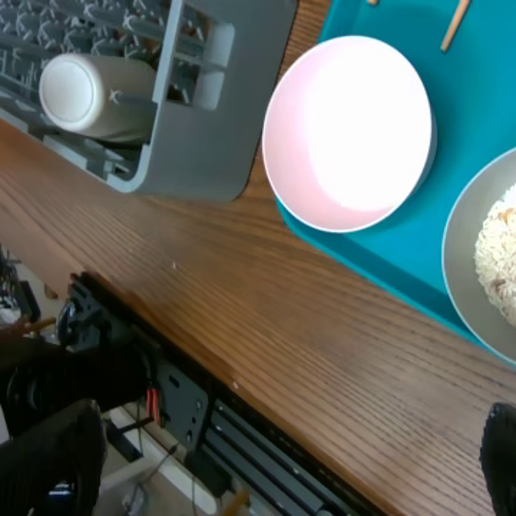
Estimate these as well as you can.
Tell me how much farther the gripper must advance to line up with the white cup. Tell me briefly.

29.1 cm along the approach axis.

What left-right and up-down translation of the end effector aligns it with the white cup, leaving depth alone? Answer in a sentence.

15.5 cm left and 4.8 cm up should do it.

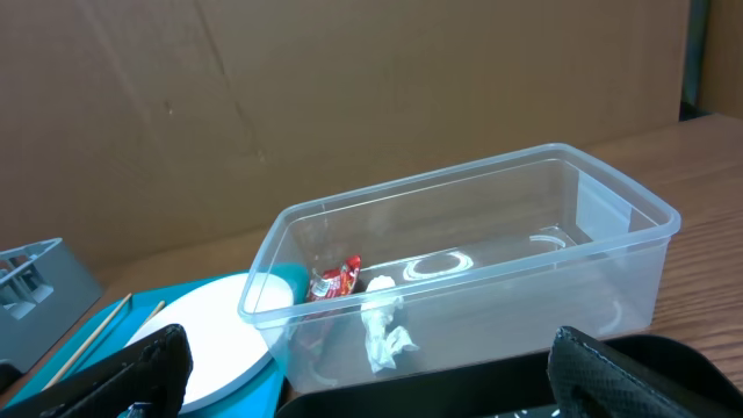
Tell me how much farther the gripper must advance to line up with the white tissue. Tell me briefly.

14.3 cm along the approach axis.

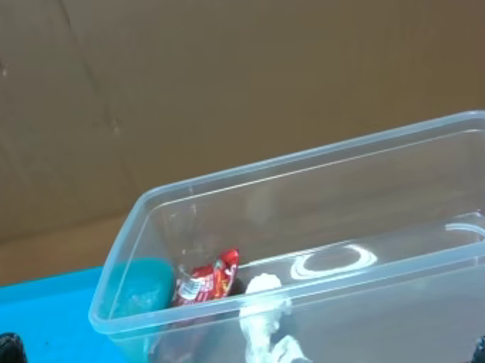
Tell me how much farther the gripper must advance to line up with the white tissue. Tell me briefly.

14.7 cm along the approach axis.

